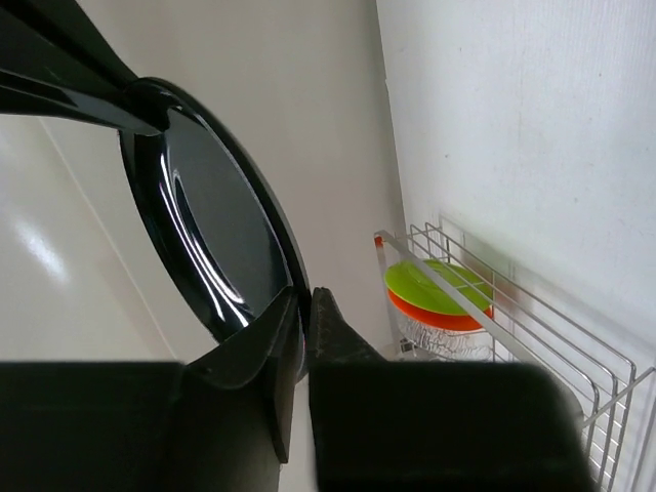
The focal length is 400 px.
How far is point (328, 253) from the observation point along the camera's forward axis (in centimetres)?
82.3

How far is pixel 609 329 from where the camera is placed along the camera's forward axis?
40.4 cm

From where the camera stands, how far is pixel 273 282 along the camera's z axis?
0.179 meters

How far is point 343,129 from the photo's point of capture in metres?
0.715

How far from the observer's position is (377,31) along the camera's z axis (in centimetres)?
65.5

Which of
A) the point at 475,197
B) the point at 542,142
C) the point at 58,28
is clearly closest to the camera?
the point at 58,28

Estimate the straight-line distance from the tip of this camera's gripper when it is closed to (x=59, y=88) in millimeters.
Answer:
122

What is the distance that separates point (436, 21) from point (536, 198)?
9.94 inches

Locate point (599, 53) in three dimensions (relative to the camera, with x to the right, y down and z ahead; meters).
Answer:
(0.221, -0.156, 0.316)

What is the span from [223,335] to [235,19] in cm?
53.2

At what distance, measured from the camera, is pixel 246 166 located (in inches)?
5.34

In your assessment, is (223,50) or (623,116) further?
(223,50)

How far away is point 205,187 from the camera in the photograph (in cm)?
19.9

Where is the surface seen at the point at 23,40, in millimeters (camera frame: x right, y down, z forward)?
(-100, -71, 134)

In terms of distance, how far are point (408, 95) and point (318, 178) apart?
21.3cm

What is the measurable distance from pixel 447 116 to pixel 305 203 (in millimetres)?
306

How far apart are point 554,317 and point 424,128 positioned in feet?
1.057

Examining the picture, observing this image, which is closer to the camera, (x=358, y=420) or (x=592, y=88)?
(x=358, y=420)

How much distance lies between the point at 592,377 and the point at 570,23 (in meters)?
0.369

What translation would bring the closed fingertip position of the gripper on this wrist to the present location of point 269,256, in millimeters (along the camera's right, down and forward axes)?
(-17, -14, 26)

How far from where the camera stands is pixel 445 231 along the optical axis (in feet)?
2.189

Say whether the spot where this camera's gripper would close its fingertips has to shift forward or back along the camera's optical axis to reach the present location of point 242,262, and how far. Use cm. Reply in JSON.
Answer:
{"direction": "forward", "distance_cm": 5.1}

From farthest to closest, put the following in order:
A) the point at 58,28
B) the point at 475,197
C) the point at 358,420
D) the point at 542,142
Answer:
1. the point at 475,197
2. the point at 542,142
3. the point at 58,28
4. the point at 358,420

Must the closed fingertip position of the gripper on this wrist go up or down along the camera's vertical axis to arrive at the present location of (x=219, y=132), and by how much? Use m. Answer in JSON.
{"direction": "up", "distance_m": 0.058}

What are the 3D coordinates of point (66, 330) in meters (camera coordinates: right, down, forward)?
(-0.469, 0.149, 0.735)

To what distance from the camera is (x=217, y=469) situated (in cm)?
4.6

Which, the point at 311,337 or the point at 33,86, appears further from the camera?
the point at 33,86
